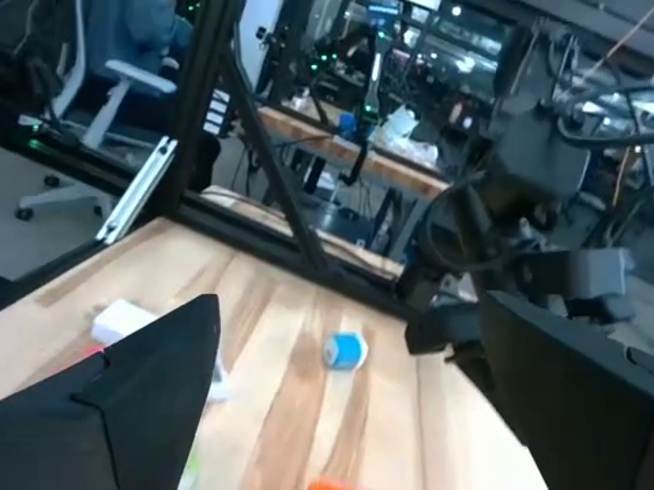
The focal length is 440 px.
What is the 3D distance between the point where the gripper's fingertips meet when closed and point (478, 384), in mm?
260

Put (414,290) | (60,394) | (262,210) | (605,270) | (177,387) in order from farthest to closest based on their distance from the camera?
(262,210) > (414,290) > (605,270) > (177,387) > (60,394)

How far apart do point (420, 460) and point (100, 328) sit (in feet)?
0.956

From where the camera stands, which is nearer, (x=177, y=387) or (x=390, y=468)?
(x=177, y=387)

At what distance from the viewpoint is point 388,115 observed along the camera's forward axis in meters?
1.916

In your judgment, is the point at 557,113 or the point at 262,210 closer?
the point at 557,113

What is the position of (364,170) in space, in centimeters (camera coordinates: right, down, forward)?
(12.9, -25.9, 154.6)

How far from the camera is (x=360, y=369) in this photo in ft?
1.541

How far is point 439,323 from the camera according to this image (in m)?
0.299

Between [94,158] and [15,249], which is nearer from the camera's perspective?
[94,158]

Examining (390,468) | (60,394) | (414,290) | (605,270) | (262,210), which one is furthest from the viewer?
(262,210)

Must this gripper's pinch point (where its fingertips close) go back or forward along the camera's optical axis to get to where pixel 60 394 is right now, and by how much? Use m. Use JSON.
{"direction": "back", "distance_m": 0.048}

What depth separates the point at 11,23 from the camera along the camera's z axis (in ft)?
1.798

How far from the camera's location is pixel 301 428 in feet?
1.210

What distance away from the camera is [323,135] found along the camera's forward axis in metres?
1.548

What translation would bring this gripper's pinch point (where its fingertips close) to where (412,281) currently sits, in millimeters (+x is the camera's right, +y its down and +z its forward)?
(102, 29, 472)

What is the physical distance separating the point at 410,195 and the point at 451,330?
130.5cm

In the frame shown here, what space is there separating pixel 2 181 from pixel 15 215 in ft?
1.071

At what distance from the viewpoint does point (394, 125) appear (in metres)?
1.920

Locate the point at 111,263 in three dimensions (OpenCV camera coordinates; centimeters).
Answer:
(-22.7, 1.9, 46.2)

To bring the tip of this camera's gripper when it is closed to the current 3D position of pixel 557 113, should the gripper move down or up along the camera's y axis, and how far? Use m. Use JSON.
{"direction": "up", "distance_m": 0.106}

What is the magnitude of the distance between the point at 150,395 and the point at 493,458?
0.443 metres

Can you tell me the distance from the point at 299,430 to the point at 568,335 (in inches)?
12.77

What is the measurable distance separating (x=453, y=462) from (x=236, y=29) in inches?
19.90

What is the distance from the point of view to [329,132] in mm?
1579

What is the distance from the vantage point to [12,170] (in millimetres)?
2178

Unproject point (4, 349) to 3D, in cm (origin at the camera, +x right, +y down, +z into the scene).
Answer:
(-23.9, 7.7, 32.3)
